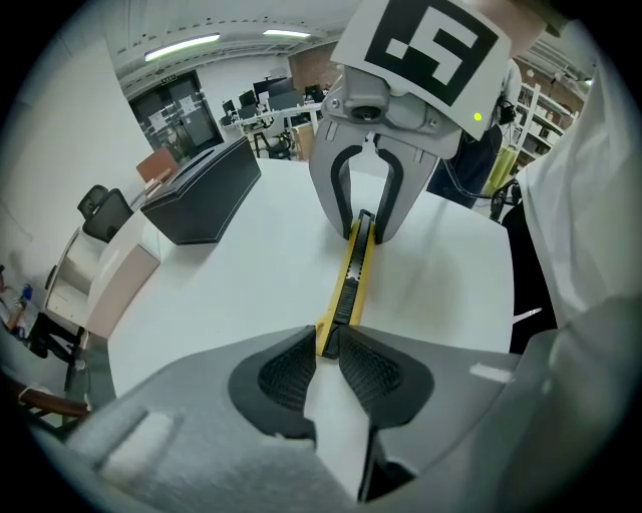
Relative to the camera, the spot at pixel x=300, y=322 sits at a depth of 5.0 in.
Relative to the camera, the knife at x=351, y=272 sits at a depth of 5.7 in.
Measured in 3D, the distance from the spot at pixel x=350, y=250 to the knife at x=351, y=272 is 0.9 in.
